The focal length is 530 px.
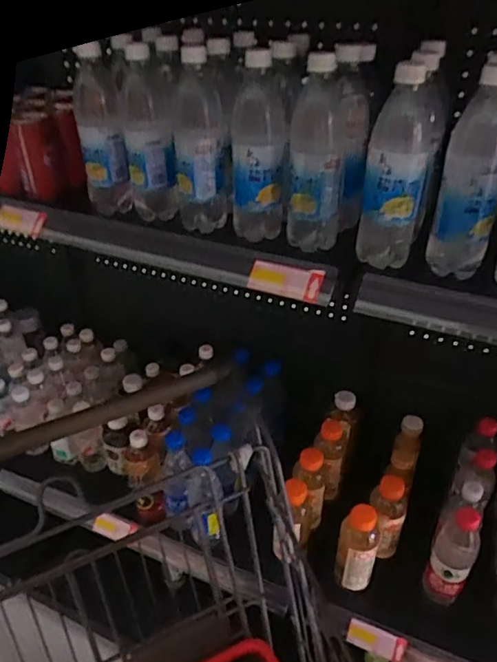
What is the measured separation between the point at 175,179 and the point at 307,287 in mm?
250

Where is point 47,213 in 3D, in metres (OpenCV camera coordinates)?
(-0.320, -0.187, 0.838)

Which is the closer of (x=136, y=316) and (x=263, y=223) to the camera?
(x=263, y=223)

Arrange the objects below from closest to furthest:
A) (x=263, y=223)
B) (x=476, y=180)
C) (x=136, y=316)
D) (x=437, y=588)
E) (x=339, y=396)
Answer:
(x=476, y=180) → (x=263, y=223) → (x=437, y=588) → (x=339, y=396) → (x=136, y=316)

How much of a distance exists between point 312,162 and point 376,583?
31.87 inches

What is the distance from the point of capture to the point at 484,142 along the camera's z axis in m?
0.56

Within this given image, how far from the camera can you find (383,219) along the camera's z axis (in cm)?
60.7

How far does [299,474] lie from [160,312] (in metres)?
0.44

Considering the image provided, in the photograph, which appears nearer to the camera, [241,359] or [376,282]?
[376,282]

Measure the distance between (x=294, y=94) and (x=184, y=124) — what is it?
0.505ft

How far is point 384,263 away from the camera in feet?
2.16

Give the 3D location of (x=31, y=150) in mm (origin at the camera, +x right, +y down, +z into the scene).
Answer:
(-336, -280, 816)

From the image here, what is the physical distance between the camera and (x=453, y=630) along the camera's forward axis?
37.69 inches

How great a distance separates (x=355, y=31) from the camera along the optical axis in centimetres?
75.7

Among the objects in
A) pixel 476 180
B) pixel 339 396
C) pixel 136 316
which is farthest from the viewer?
pixel 136 316

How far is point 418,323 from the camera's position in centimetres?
60.2

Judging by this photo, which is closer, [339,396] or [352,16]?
[352,16]

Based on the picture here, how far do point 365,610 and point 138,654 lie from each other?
0.55m

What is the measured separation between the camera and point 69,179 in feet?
2.88

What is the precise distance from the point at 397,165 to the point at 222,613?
0.57 m

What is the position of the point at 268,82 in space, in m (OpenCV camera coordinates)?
(0.024, -0.298, 0.633)

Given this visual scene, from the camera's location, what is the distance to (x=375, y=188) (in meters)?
0.60

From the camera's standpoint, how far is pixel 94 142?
73.6 cm
